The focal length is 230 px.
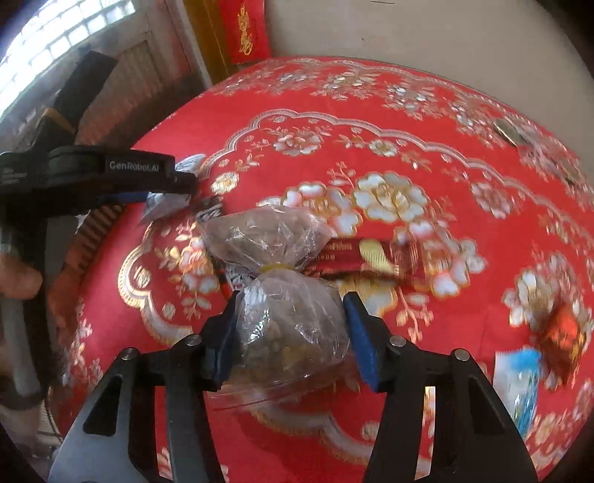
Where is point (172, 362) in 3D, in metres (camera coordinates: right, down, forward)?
(-0.042, 0.041, 0.062)

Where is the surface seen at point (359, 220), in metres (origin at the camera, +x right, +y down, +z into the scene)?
(0.047, -0.016, 0.158)

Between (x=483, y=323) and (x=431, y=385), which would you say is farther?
(x=483, y=323)

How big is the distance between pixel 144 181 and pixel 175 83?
618 mm

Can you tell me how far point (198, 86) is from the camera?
1.777ft

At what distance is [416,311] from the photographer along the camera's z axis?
11.9cm

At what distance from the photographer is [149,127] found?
479mm

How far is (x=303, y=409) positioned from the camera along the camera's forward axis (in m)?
0.102

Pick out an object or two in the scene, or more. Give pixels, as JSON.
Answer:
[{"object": "crinkled clear plastic bag", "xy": [290, 316]}]

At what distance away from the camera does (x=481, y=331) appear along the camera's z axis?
10.2 cm

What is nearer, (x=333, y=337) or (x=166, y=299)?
(x=333, y=337)

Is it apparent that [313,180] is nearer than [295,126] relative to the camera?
Yes

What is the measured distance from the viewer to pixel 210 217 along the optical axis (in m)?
0.178

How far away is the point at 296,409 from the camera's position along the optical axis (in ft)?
0.335

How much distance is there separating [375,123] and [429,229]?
0.144 metres

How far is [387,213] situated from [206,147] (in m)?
0.214

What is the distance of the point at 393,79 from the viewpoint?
294 millimetres

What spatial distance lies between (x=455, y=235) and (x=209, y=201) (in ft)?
0.662
